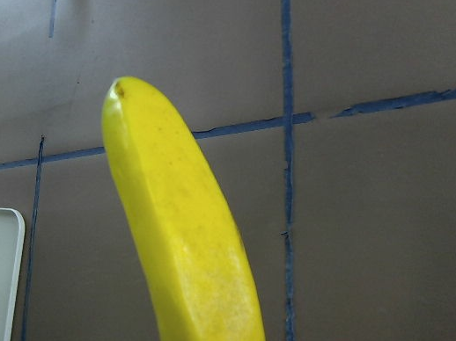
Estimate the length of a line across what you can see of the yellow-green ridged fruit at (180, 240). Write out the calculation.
Real size ≈ 3.4 cm
Opposite edges: (138, 252), (236, 226)
Apparent size = √((236 - 138)² + (252 - 226)²) = 101 px
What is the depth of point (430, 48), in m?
0.34
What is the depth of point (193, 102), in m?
0.47
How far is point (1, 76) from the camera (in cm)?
73.8
